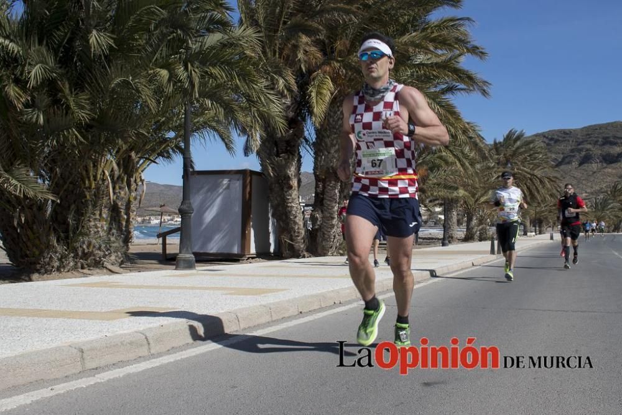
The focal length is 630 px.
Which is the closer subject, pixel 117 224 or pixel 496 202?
pixel 496 202

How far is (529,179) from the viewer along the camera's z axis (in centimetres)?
3934

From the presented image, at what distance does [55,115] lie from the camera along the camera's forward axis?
33.7 ft

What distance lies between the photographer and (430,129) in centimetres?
453

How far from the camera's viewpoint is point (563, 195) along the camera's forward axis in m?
14.5

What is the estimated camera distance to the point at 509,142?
40.4 meters

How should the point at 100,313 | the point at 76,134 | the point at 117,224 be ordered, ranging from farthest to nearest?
1. the point at 117,224
2. the point at 76,134
3. the point at 100,313

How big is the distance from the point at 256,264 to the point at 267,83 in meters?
4.08

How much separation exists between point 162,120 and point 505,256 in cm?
746

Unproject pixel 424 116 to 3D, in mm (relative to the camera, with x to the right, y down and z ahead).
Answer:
(820, -661, 4555)

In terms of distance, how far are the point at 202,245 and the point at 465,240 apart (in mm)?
26377

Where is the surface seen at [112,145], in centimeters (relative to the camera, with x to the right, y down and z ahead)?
(-356, -111, 1131)

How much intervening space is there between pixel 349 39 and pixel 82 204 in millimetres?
8226

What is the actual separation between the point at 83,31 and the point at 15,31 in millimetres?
1134

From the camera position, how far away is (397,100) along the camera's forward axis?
4.60m

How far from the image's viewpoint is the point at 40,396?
151 inches

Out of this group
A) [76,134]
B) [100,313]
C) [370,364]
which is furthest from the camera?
[76,134]

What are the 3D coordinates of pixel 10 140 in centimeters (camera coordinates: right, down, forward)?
(-510, -113, 1070)

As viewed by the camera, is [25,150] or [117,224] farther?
[117,224]

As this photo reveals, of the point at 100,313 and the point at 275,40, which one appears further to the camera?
the point at 275,40

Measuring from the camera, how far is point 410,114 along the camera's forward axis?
4.61 meters

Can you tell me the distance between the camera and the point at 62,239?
38.6 ft

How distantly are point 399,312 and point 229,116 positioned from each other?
8203 mm
